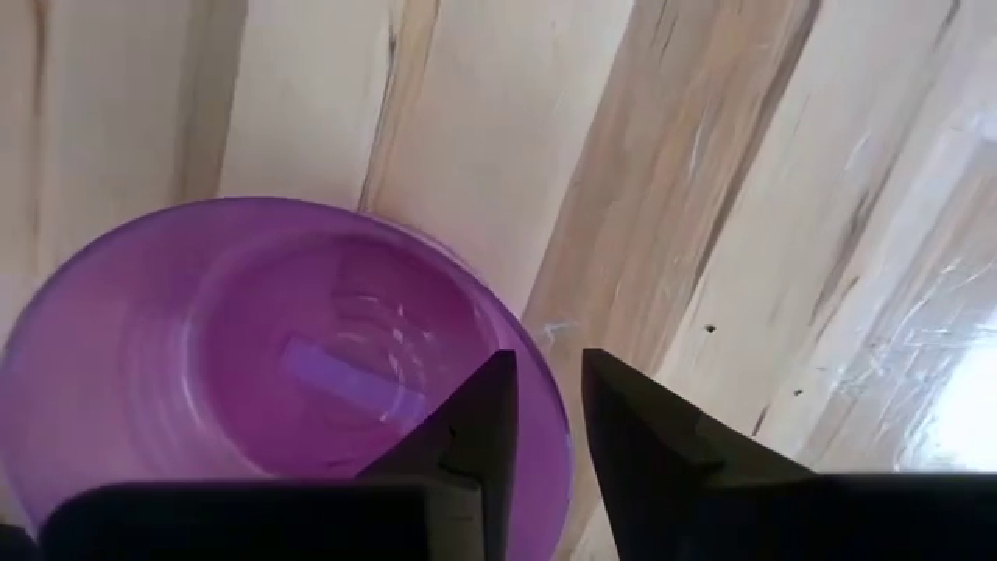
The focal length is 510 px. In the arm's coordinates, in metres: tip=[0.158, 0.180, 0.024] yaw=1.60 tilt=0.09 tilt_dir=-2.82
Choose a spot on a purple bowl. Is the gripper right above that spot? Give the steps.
Purple bowl: pixel (257, 332)
Spot straight below the gripper: (543, 310)
Gap right in the picture ≈ -0.082 m
Gap up in the picture ≈ -0.007 m
Picture right, in the arm's axes = (cos(yaw), sin(yaw)) = (cos(1.60), sin(1.60)) = (-0.029, 1.000)
Picture up, in the arm's axes = (-sin(yaw), cos(yaw)) = (-1.000, -0.029)
Move = gap right × picture right + gap up × picture up = -0.082 × (-0.029, 1.000) + (-0.007) × (-1.000, -0.029) = (0.009, -0.082) m
Goal = tip + move = (0.158, 0.180) + (0.009, -0.082) = (0.167, 0.098) m
Distance to move = √(0.009² + (-0.082)²) = 0.082 m
Lined up (within 0.02 m)? 0.082 ≥ 0.02, so no
